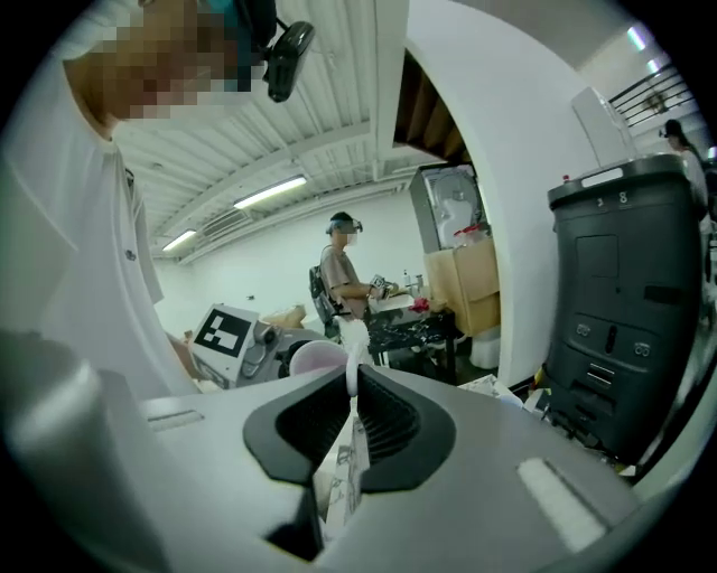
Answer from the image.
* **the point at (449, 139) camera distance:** 1455 mm
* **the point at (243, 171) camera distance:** 1758 mm
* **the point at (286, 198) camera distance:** 2935 mm
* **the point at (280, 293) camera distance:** 3363 mm
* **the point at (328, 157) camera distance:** 2060 mm
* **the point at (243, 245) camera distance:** 3357 mm
